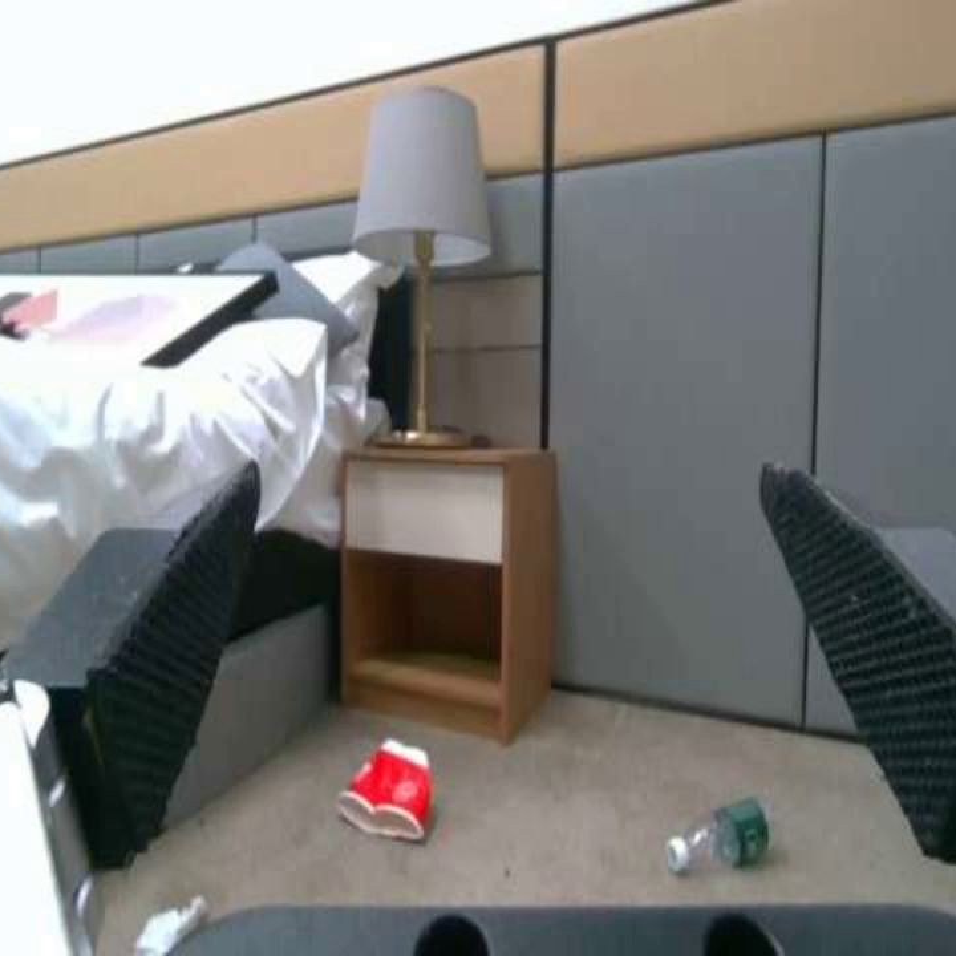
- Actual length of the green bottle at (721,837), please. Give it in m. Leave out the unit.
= 0.141
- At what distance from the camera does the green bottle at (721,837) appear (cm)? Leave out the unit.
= 85.1
